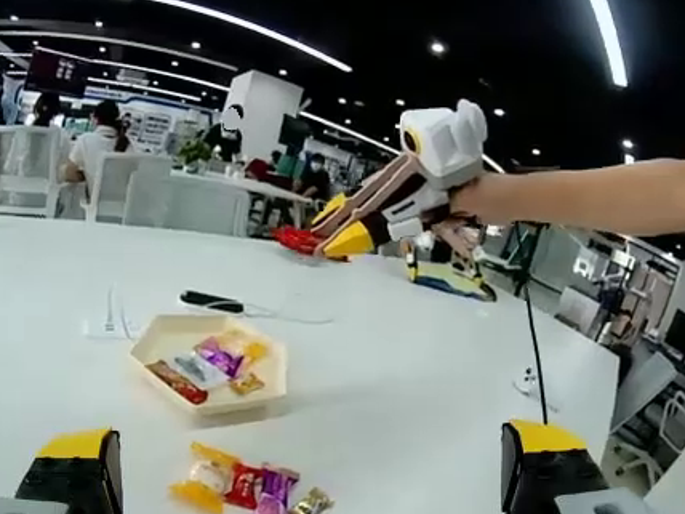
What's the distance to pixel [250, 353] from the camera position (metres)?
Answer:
0.460 metres.
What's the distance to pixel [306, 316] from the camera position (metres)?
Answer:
0.689 metres.
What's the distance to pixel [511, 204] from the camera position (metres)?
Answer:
0.327 metres.
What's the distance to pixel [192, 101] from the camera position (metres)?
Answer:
5.260 metres.
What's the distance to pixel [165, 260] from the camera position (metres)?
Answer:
0.722 metres.
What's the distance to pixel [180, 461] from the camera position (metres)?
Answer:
0.254 metres.
